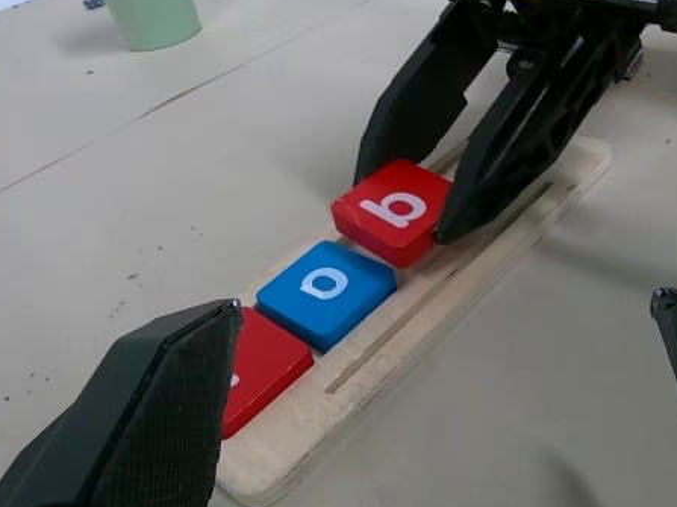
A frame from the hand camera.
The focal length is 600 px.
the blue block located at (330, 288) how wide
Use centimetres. 3.2 centimetres
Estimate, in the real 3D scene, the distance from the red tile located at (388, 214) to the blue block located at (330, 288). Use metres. 0.027 metres
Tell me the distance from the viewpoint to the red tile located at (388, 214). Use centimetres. 17.3 centimetres
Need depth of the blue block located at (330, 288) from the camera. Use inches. 6.9 inches
